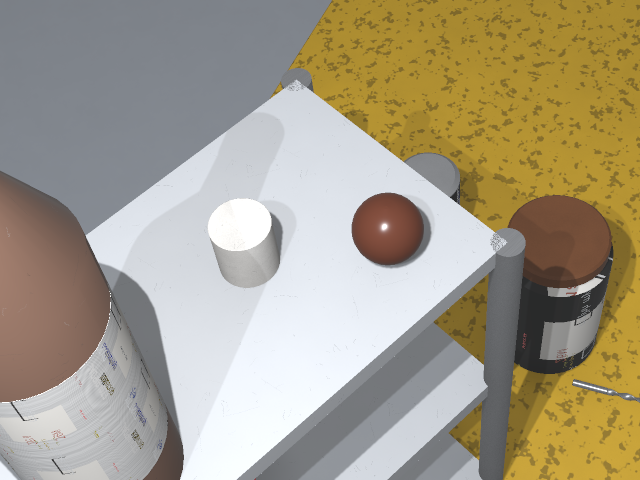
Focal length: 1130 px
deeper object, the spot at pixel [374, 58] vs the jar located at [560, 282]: spot at pixel [374, 58]
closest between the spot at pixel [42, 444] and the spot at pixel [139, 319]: spot at pixel [42, 444]
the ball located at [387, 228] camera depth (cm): 60
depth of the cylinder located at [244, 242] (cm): 60
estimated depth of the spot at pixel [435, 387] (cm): 76
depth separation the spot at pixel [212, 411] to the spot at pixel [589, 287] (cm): 26
